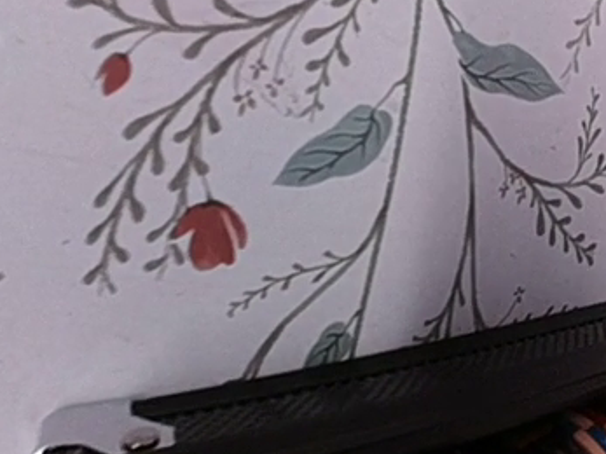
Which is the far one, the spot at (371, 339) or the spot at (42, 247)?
spot at (371, 339)
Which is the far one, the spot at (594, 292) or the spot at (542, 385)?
spot at (594, 292)
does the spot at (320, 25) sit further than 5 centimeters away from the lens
yep
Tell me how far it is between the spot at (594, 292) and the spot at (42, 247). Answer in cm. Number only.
12.1
